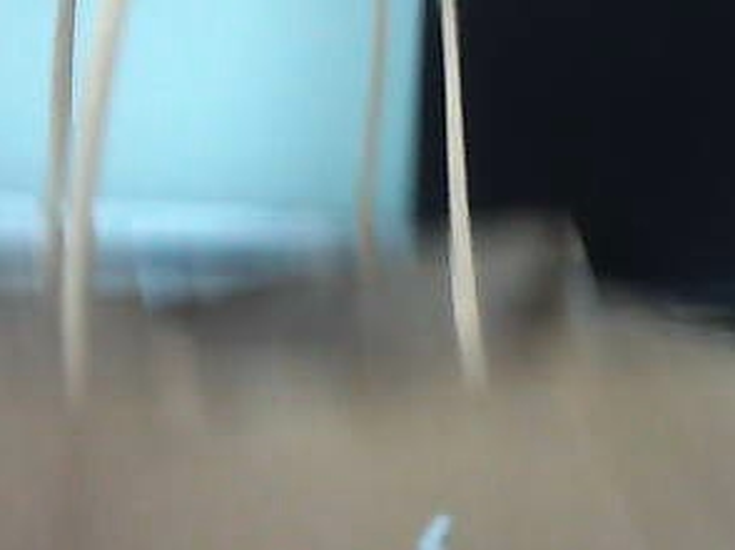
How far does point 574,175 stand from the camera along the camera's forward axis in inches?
27.99

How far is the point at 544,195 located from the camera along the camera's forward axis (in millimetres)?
713

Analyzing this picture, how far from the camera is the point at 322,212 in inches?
32.64

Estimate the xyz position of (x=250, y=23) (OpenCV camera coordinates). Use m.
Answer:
(-0.081, -0.173, 0.783)

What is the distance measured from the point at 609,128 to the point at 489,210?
0.093 m

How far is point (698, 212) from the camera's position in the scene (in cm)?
72.5

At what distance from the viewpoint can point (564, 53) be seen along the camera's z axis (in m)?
0.687

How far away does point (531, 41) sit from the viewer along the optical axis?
68.3 centimetres

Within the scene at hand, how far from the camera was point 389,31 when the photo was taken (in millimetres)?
789

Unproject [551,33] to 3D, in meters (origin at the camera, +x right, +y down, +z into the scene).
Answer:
(0.113, -0.149, 0.683)

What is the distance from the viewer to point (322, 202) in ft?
2.711

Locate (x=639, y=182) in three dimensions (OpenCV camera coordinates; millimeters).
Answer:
(175, -59, 716)

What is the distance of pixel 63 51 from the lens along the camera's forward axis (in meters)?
0.775

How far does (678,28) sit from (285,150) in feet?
0.954
